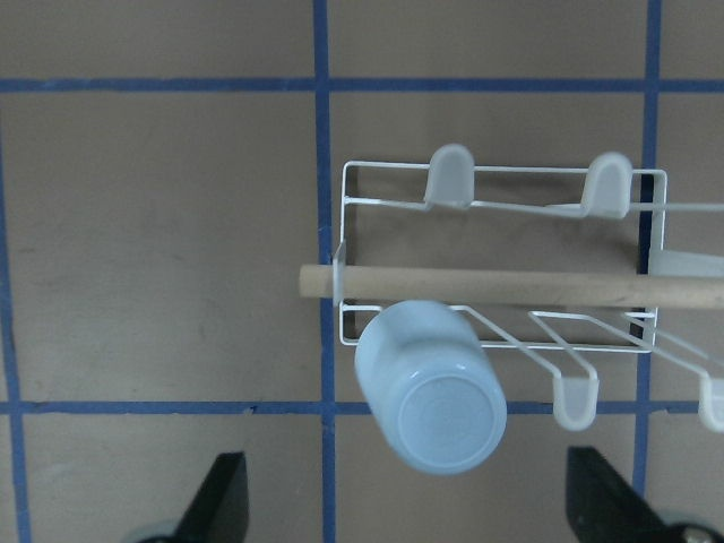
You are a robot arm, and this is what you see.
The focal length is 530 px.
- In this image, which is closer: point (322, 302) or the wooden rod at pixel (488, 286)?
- The wooden rod at pixel (488, 286).
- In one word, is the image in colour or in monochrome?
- Colour
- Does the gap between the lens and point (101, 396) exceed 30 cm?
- Yep.
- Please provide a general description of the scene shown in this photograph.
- The photograph shows a white wire rack with a wooden rod across it, set against a brownish-grey surface marked with a grid of blue lines. A pale blue object resembling a cup or container is positioned at the lower part of the rack. Dark gripper fingers are visible at the lower edge of the view.
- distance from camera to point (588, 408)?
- 23.8 cm.
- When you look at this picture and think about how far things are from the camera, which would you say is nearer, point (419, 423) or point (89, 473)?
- Point (419, 423).
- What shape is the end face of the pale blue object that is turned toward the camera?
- Round, like a disc
